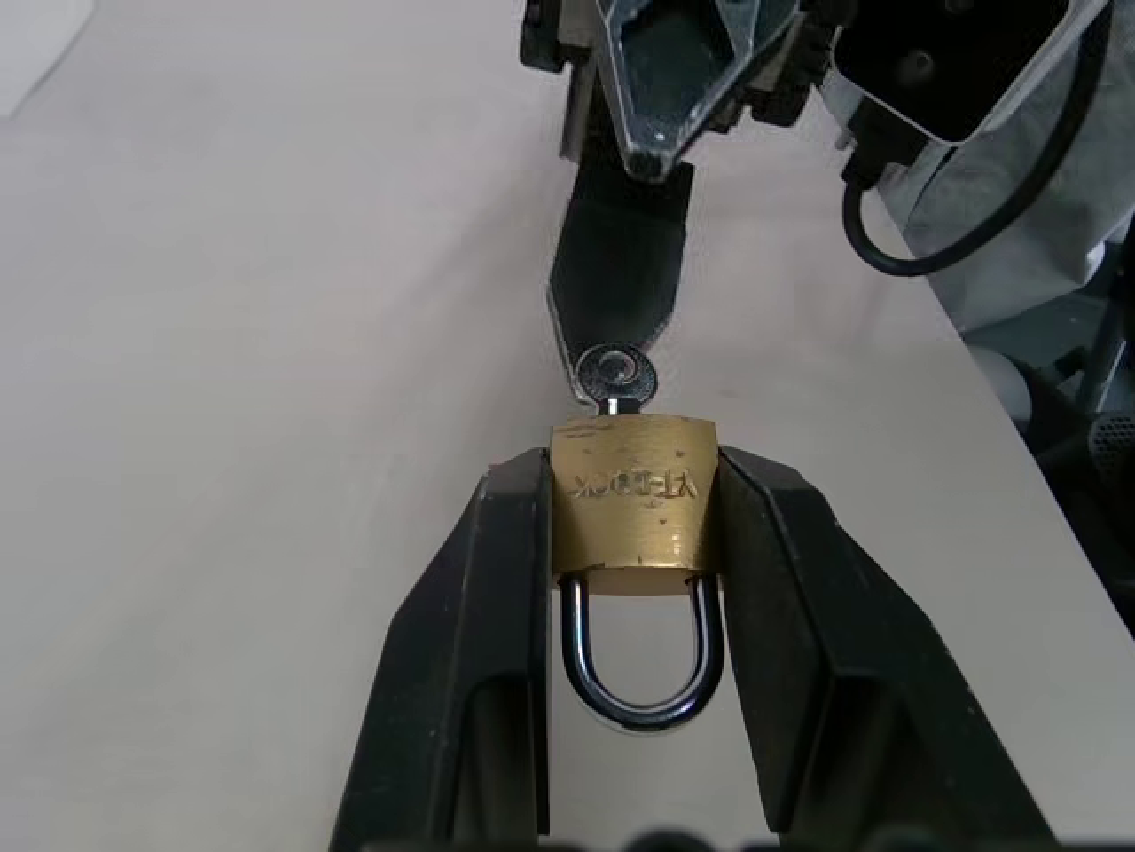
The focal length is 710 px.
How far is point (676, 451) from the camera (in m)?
0.092
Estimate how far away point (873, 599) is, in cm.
6.5
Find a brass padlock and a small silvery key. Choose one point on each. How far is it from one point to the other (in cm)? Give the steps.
Brass padlock: pixel (635, 506), depth: about 8.7 cm
Small silvery key: pixel (618, 375), depth: about 10.6 cm
Difference in the image plane: about 1.8 cm
Depth difference = 10.6 - 8.7 = 1.9 cm
Straight-line distance = sqrt(difference in the image plane^2 + depth difference^2) = sqrt(1.8^2 + 1.9^2) = 2.6 cm
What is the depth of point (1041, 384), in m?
0.405
